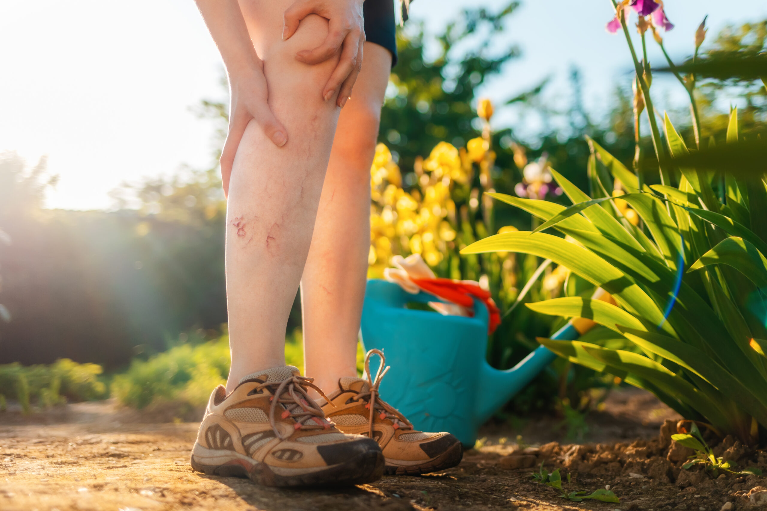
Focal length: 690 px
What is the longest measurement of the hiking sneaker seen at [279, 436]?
Tip to tip, the hiking sneaker seen at [279, 436] measures about 22.6cm.
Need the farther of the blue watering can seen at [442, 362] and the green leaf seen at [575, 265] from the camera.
Of the blue watering can seen at [442, 362] and the green leaf seen at [575, 265], the one with the larger depth is the blue watering can.
